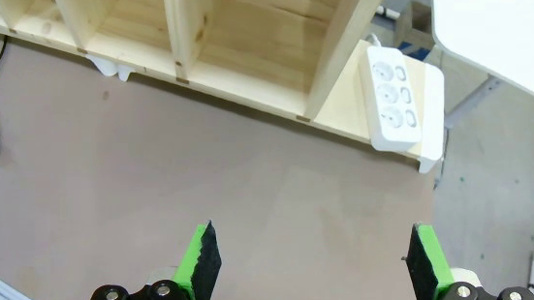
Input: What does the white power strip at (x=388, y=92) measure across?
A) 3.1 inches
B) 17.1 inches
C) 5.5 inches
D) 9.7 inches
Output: A
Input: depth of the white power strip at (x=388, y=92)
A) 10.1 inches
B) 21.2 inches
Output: B
